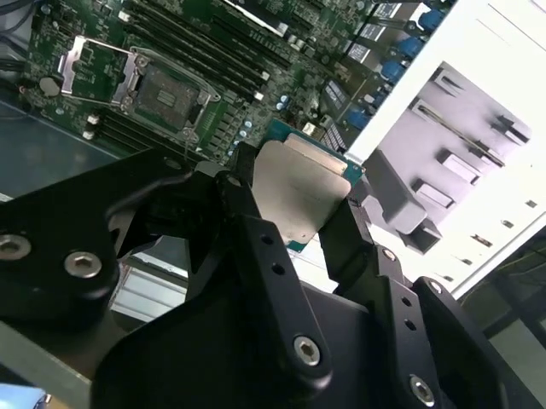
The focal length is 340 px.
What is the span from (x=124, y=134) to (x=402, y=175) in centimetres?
34.6

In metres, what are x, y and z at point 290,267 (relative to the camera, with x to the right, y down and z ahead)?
(0.004, 0.016, 0.080)

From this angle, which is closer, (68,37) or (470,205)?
(68,37)

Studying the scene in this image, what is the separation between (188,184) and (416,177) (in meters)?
0.394

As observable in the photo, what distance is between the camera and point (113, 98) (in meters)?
0.367

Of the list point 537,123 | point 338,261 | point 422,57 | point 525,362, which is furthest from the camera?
point 525,362

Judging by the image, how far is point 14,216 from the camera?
6.3 centimetres

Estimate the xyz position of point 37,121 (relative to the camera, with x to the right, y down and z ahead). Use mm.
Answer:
(-263, -91, 374)

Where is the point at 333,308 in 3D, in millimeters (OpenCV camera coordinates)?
(16, 27, 85)

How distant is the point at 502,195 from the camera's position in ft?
1.503

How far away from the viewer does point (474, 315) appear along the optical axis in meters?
1.739

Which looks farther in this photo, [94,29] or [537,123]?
[537,123]

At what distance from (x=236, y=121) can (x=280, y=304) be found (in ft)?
1.118

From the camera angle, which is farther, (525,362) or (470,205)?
(525,362)

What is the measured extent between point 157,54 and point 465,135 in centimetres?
36.7

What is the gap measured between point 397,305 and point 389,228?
0.415 metres

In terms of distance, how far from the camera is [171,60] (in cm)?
35.2

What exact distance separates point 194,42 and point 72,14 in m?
0.121

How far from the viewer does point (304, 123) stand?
15.01 inches

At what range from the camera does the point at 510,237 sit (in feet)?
1.616

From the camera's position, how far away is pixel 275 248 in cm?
8.4

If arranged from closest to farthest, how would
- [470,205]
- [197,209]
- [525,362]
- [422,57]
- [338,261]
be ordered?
1. [197,209]
2. [338,261]
3. [422,57]
4. [470,205]
5. [525,362]

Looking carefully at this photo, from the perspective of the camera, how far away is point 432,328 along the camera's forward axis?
10.3cm
